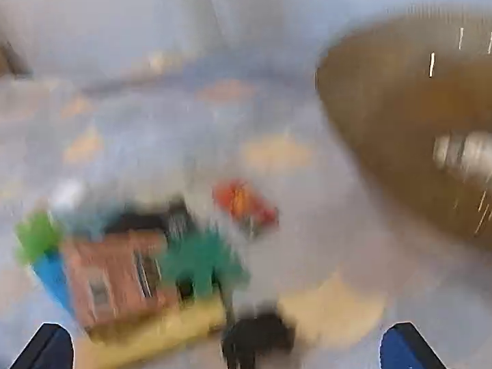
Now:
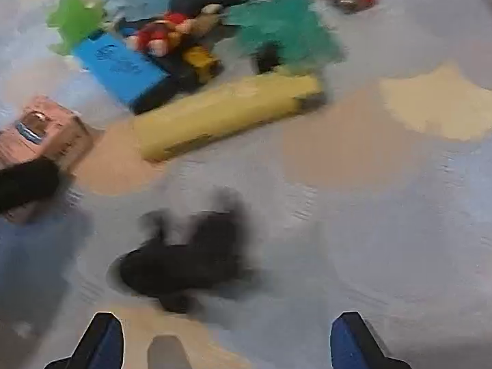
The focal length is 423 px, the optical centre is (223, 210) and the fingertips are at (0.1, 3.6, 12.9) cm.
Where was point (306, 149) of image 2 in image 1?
[219, 367]
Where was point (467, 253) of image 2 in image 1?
out of view
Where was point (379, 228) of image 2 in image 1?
out of view
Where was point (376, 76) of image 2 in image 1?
[276, 294]
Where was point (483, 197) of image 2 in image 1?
out of view
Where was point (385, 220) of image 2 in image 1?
out of view
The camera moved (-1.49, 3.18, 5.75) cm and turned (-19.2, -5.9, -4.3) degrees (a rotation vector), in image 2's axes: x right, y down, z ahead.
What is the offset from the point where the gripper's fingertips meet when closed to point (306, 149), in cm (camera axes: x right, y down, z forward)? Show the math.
In image 1: (219, 367)
Lens distortion: too large to triangulate
Depth ≈ 15.8 cm
Right of the camera = (x − centre x) × depth ÷ focal length = (306 − 223) × 15.8 ÷ 423 = 3.1 cm
Down from the camera = (y − centre y) × depth ÷ focal length = (149 − 210) × 15.8 ÷ 423 = -2.3 cm
Offset = (right, down, depth) − fingertips = (3.1, -2.3, 15.8) − (0.1, 3.6, 12.9) = (3.0, -5.9, 2.9) cm
Between the fingers? no
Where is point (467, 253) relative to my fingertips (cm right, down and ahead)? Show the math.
In image 1: out of view, so can't triangulate
Depth ≈ 12.1 cm
Right of the camera ≈ 8.0 cm
Down from the camera ≈ 1.4 cm
Offset = (right, down, depth) − fingertips = (8.0, 1.4, 12.1) − (0.1, 3.6, 12.9) = (7.9, -2.2, -0.8) cm
Between the fingers? no
